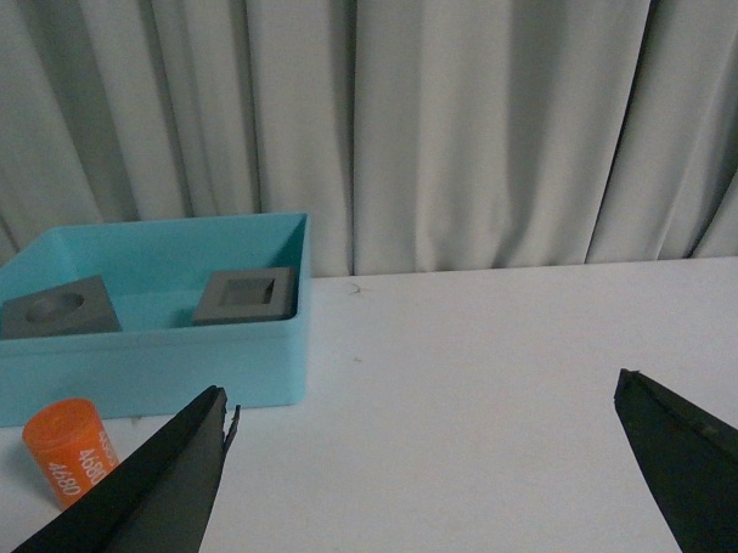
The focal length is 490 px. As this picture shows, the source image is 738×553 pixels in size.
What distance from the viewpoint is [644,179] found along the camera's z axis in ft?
1.943

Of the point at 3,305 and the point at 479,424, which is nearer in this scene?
the point at 479,424

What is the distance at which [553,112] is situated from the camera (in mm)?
545

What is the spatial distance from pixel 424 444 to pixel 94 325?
1.053 ft

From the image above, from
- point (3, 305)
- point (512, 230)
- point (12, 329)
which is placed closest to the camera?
point (12, 329)

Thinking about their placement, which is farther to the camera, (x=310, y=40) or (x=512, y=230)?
(x=512, y=230)

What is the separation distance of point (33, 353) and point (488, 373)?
1.351 ft

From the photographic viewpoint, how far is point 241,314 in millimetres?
445

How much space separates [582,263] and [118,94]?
0.610 metres

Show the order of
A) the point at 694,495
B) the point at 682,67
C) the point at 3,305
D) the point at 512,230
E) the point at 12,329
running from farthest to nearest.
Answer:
the point at 512,230 → the point at 682,67 → the point at 3,305 → the point at 12,329 → the point at 694,495

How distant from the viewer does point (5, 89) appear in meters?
0.504

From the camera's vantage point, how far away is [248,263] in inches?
24.55

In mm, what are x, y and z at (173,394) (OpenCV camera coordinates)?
(-177, 107, 432)

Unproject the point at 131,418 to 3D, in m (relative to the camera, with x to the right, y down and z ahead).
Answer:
(-0.222, 0.133, 0.446)

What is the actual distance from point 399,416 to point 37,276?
0.436 m

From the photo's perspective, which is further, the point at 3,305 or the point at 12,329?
the point at 3,305

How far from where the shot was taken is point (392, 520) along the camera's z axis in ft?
1.168

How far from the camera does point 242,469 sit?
0.398 metres

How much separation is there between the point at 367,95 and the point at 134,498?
20.12 inches

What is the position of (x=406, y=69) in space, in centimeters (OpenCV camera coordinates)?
(3.9, -21.7, 50.8)

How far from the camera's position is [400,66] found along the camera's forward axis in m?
0.506

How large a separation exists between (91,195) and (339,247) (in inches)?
12.39

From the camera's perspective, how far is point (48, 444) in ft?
1.048
